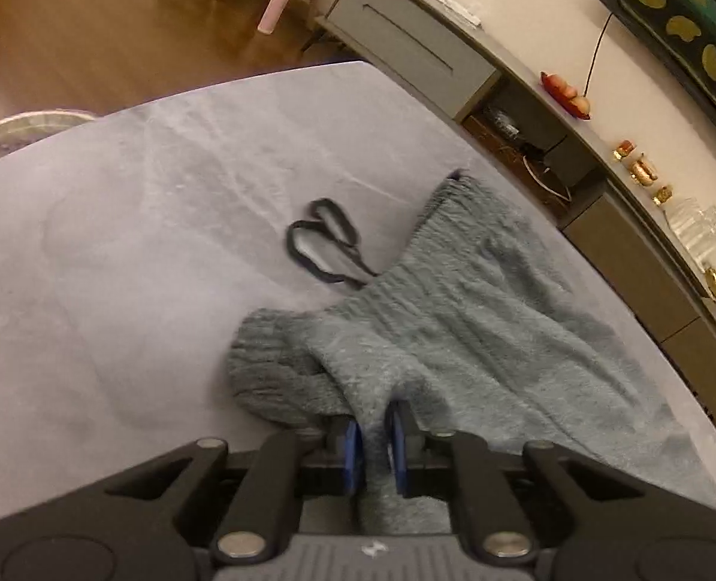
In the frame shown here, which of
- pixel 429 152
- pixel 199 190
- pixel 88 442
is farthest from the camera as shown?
pixel 429 152

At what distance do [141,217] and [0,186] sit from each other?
83 millimetres

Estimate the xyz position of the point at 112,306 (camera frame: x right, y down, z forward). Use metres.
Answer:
(-0.107, 0.006, 0.177)

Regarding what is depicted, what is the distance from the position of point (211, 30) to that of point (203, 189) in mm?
1505

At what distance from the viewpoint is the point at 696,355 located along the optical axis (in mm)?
1251

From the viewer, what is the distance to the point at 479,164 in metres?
0.488

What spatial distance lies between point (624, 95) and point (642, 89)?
74 millimetres

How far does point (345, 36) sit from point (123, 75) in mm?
775

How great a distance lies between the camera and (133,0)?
1.274 metres

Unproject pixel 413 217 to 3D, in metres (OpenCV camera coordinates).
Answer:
(0.043, -0.056, 0.344)

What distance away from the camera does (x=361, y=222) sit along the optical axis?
305mm

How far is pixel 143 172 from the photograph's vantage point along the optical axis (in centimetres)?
22.8

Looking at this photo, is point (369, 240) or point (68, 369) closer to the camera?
point (68, 369)

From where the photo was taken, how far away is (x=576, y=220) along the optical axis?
4.201 feet

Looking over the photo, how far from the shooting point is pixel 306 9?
5.518 ft

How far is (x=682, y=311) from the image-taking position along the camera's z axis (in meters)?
1.217

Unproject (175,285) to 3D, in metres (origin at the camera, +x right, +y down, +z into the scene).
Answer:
(-0.086, -0.003, 0.201)

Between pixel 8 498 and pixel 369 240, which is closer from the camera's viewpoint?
pixel 8 498

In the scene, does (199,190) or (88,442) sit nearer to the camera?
(88,442)

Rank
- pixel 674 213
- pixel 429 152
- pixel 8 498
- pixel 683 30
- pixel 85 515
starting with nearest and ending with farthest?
pixel 85 515 < pixel 8 498 < pixel 429 152 < pixel 683 30 < pixel 674 213

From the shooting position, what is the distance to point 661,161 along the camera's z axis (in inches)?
53.24

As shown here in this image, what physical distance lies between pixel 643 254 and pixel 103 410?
4.805ft

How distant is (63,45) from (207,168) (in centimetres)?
123.4
